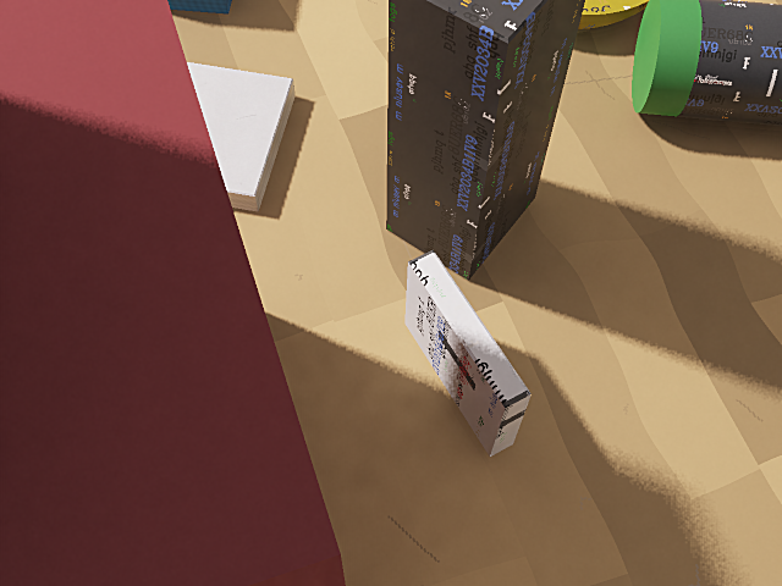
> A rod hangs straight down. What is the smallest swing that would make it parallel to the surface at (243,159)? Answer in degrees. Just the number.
90
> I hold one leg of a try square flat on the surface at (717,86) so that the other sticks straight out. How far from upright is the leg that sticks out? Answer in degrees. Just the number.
68
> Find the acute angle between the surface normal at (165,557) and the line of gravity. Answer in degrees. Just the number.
0
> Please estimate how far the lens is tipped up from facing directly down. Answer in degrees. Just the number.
29
